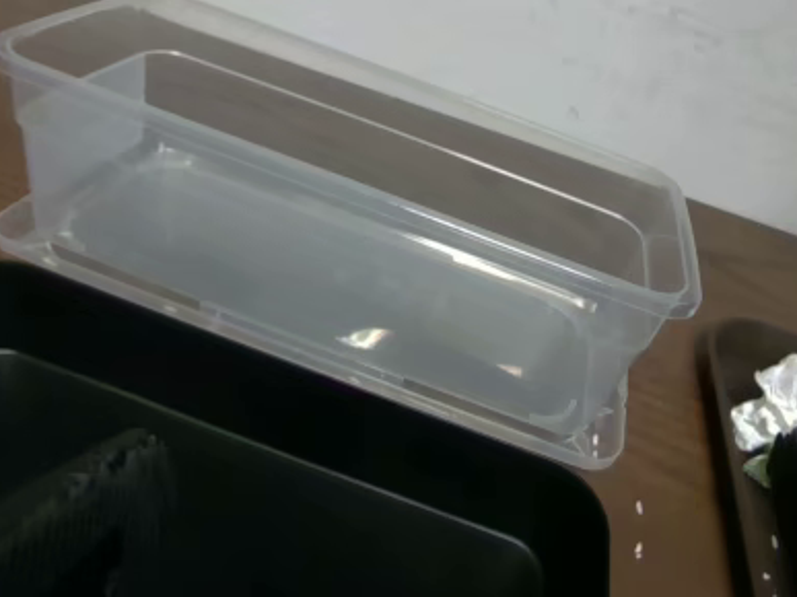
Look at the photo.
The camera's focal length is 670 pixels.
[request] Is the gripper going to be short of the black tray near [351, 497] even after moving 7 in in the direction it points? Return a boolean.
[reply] false
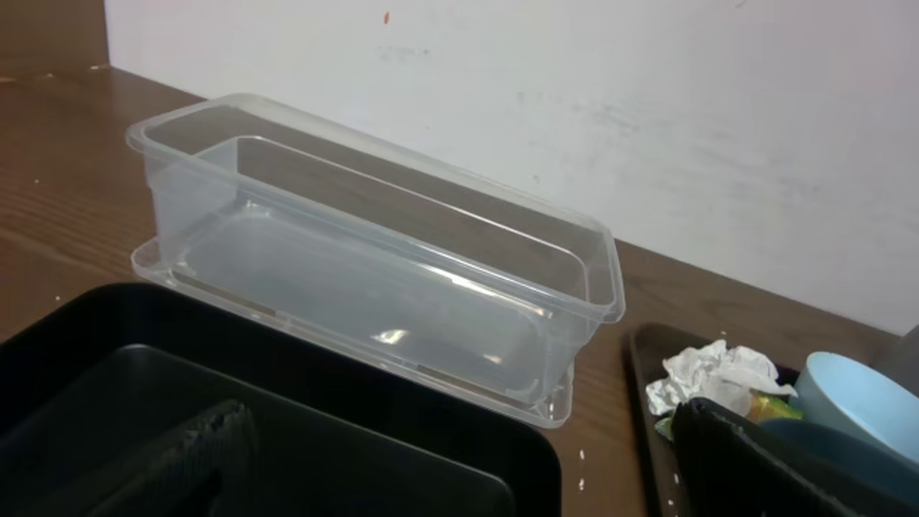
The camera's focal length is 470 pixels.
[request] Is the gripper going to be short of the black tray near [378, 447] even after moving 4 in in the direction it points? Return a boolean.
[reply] true
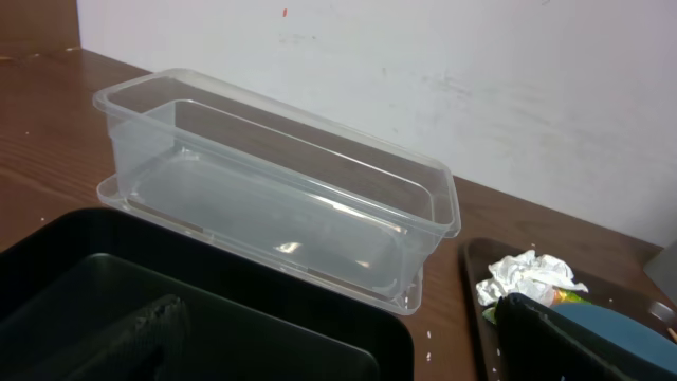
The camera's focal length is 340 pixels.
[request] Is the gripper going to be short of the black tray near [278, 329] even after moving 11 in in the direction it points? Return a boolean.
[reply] false
